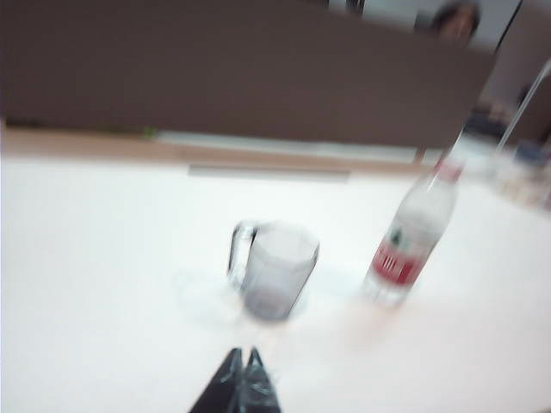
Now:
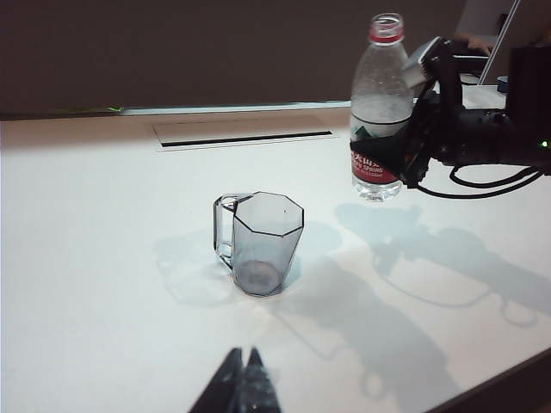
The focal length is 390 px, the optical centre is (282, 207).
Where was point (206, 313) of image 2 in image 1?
[214, 332]
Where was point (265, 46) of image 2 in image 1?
[297, 91]
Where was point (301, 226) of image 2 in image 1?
[315, 259]
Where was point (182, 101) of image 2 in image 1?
[214, 133]
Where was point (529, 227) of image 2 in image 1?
[537, 291]
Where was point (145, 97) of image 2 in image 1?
[180, 125]
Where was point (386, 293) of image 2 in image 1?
[390, 337]
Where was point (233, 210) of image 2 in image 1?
[253, 236]
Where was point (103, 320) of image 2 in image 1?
[117, 325]
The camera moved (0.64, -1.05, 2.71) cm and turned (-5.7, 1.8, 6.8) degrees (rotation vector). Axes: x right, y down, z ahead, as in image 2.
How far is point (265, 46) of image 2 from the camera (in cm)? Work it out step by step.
Same point in image 1: (297, 91)
Lens distortion: small
Without the rotation = (297, 91) rotated by (5.7, -1.8, -6.8) degrees = (268, 47)
Shift in x = 268 − 265 = 3 px, too small to triangulate
Depth by eye ≈ 83.6 cm
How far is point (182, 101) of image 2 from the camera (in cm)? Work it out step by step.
Same point in image 1: (214, 133)
Lens distortion: small
Without the rotation = (214, 133) rotated by (5.7, -1.8, -6.8) degrees = (189, 101)
Shift in x = 189 − 182 = 7 px, too small to triangulate
Depth by eye ≈ 84.3 cm
